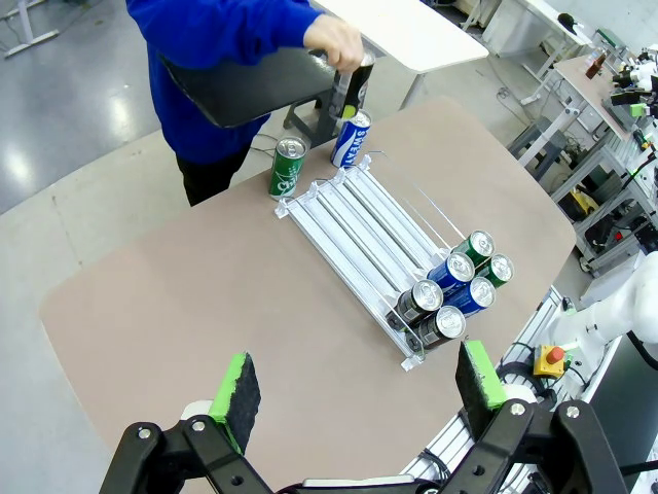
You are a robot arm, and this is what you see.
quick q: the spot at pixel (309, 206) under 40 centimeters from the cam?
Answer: no
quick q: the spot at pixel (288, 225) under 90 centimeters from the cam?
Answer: yes
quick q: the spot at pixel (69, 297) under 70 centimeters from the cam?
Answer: yes
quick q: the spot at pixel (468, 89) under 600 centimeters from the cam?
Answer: yes
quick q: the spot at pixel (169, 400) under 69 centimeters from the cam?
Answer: yes
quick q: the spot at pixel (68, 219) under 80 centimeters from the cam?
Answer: no
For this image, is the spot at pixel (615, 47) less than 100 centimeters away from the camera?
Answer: no
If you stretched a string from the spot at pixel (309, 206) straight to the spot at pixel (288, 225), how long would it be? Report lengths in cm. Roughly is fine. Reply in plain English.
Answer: Best guess: 6 centimeters.
